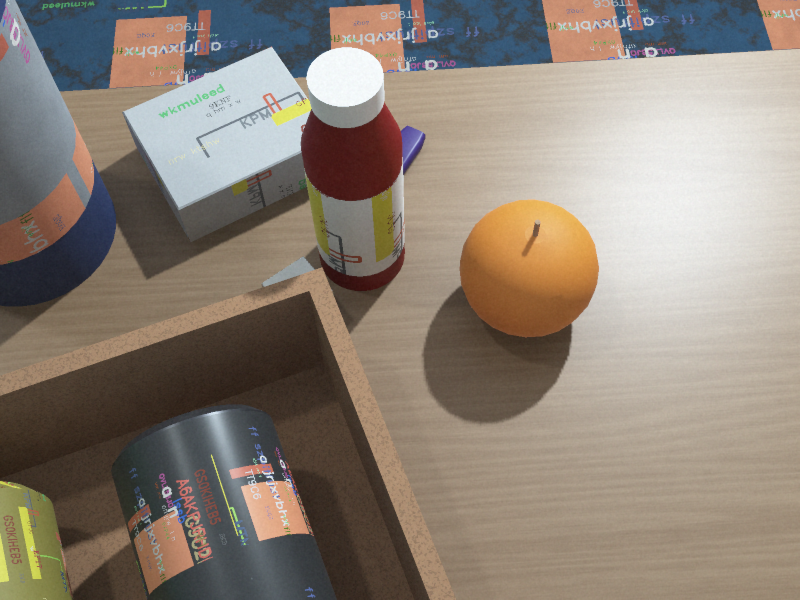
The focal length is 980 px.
So which is further, the spot at (x=698, y=213) or the bottle at (x=354, y=171)?
Answer: spot at (x=698, y=213)
Say how far the spot at (x=34, y=512) is from the box at (x=225, y=142). (Unit: mm) Digits only.
Answer: 205
Work out how far the spot at (x=279, y=319) is from the camera's viewpoint. (Unit: mm) Digits only.
Answer: 414
Camera distance of the box at (x=225, y=142)? (Unit: mm) Digits only.
Answer: 495
What's the range from the camera to the spot at (x=76, y=573)? (Unit: mm) Digits only.
Answer: 421
How far from the camera would you say the spot at (x=401, y=542) is? (Unit: mm) Digits only.
Answer: 379
